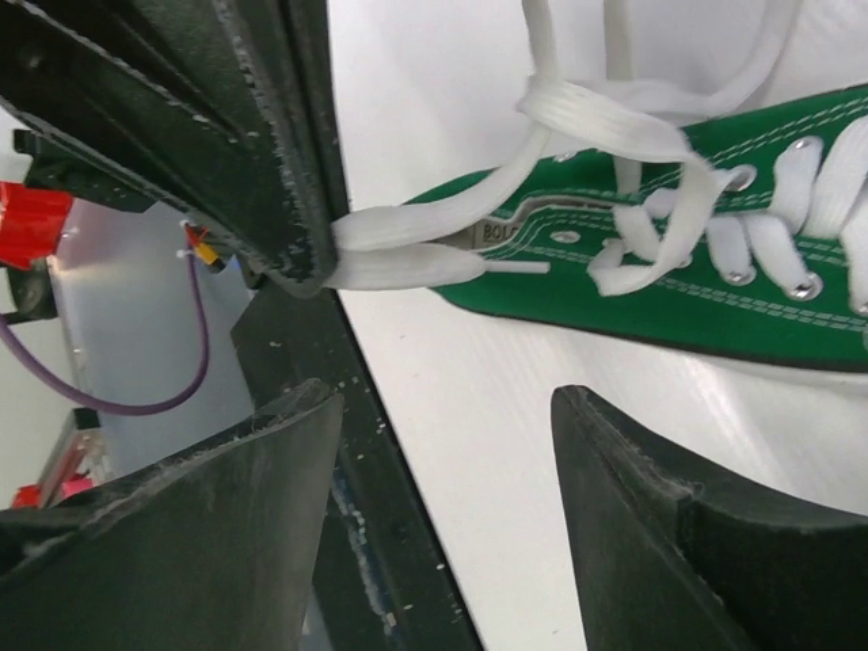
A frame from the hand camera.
L/R of the shoe at pixel (790, 238) w.r.t. gripper ... right
the shoe at pixel (790, 238) depth along approach from the gripper tips (millimeters) ... 37
